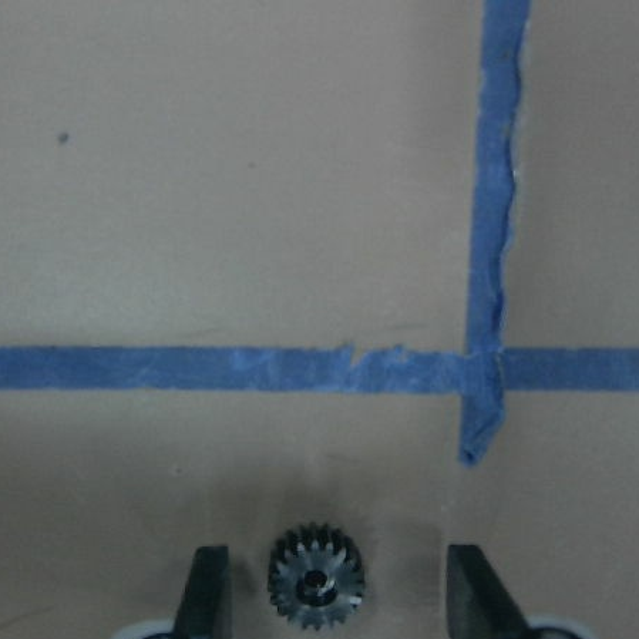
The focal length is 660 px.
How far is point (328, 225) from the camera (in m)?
0.146
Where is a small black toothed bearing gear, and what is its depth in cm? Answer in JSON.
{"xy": [315, 561], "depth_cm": 15.0}
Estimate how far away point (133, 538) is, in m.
0.157
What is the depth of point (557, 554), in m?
0.158
